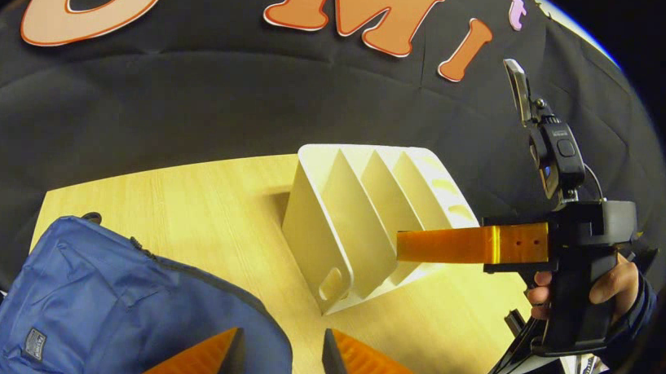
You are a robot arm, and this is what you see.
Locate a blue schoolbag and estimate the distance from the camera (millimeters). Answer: (103, 314), 190 mm
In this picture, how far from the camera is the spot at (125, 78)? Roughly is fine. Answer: 324 mm from the camera.
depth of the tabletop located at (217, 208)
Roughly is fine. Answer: Around 512 mm.
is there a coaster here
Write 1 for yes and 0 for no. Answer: 0
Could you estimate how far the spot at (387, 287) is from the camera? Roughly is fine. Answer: That's 479 mm.
